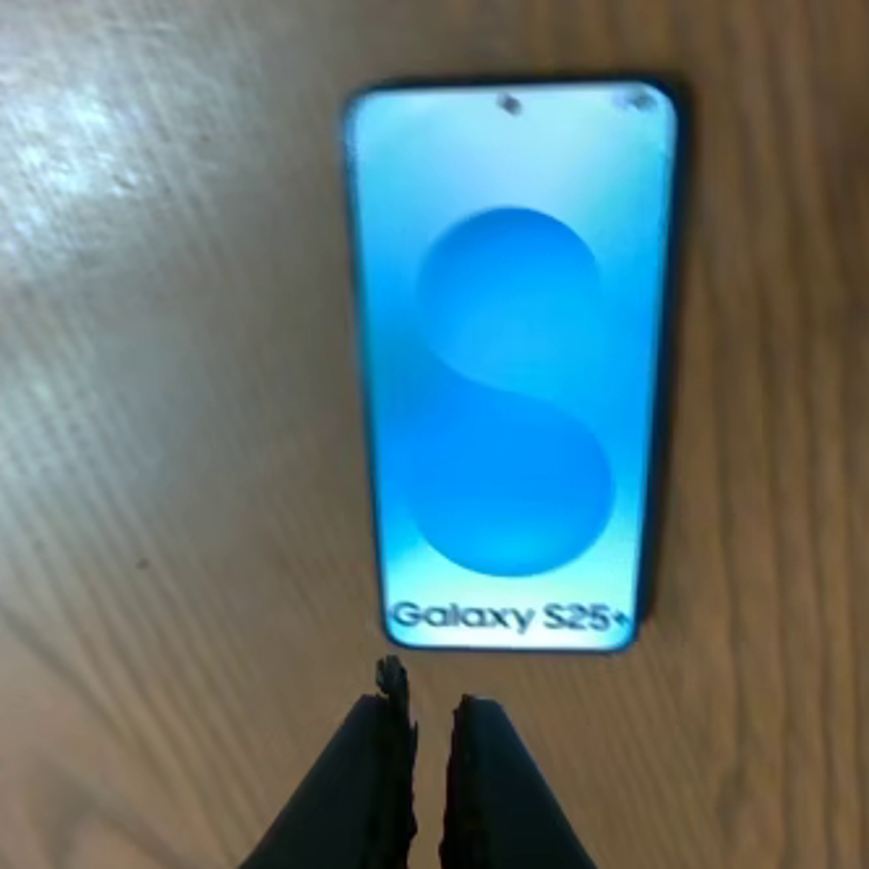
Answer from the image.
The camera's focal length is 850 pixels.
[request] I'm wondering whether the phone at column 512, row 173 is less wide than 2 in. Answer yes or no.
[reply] no
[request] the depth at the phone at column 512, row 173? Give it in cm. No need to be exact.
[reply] The phone at column 512, row 173 sits about 19 cm away.
